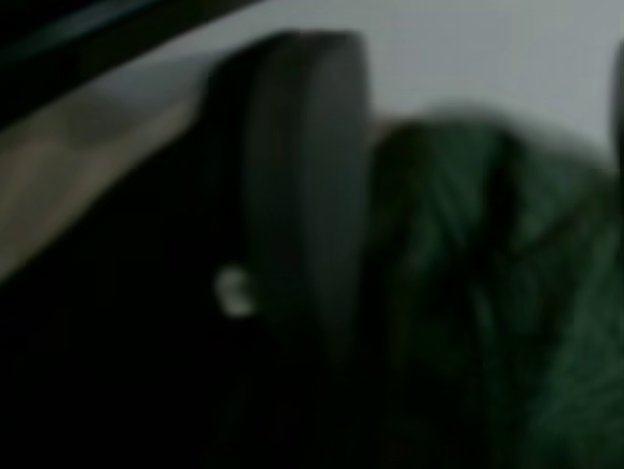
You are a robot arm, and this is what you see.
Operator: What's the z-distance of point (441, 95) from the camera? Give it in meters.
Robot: It's 0.193 m away.
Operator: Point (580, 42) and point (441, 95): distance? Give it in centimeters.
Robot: The distance is about 3.7 cm.
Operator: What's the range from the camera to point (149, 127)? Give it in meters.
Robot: That's 0.234 m.
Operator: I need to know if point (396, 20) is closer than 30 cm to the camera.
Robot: yes
